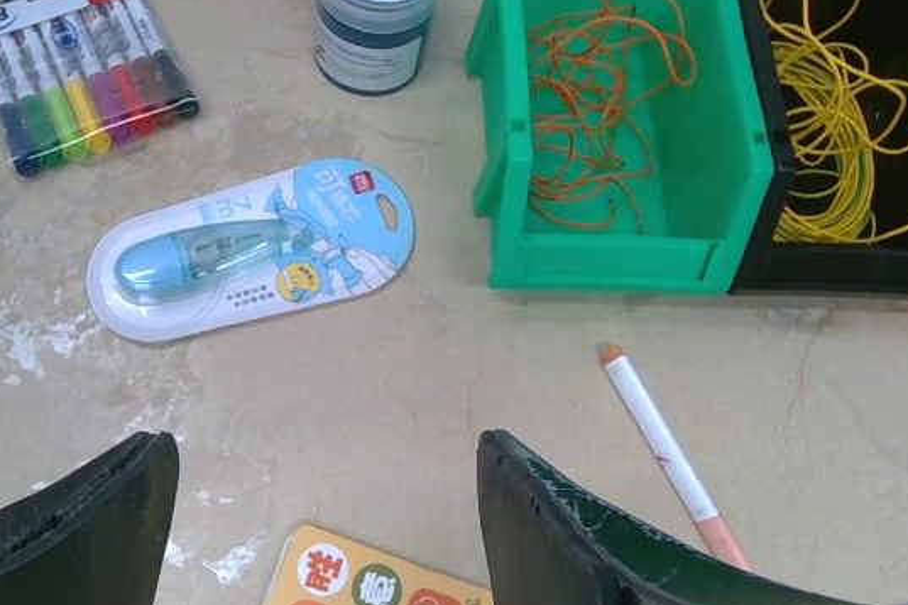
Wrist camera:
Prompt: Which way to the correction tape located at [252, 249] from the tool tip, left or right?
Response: Left.

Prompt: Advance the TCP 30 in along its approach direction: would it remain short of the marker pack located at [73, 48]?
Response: No.

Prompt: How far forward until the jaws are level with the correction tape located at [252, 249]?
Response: 18.9 cm.

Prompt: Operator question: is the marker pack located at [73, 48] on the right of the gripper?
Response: No.

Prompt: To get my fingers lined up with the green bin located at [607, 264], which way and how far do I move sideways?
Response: 12.5 cm right.

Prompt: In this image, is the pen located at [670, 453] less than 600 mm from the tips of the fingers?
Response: Yes.

